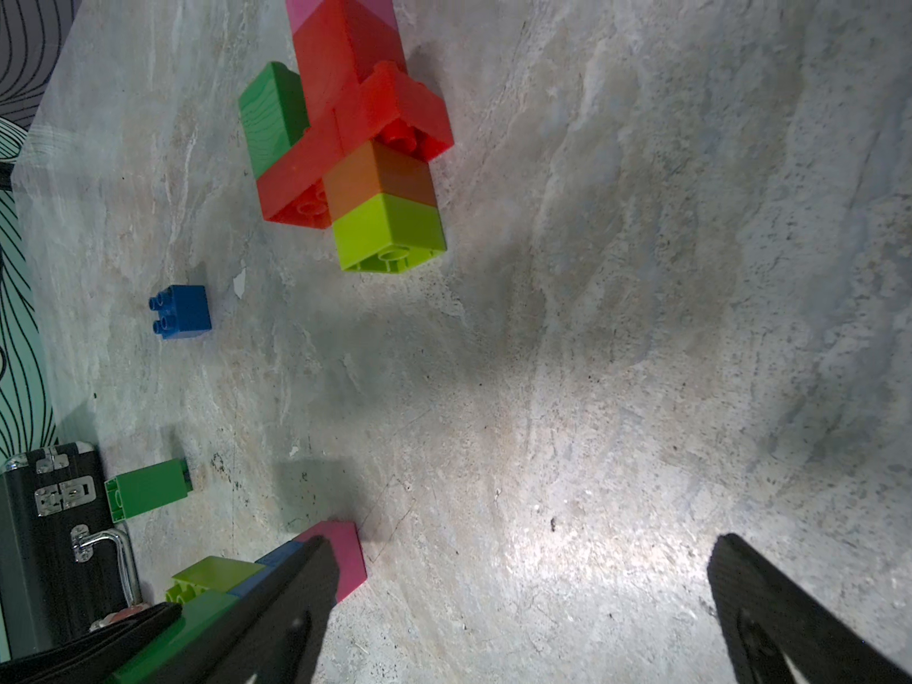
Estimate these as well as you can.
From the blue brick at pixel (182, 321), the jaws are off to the right as seen in the photo.
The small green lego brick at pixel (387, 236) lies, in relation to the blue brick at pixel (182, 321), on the right side of it in the image.
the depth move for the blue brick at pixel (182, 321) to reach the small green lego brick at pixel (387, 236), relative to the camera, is closer
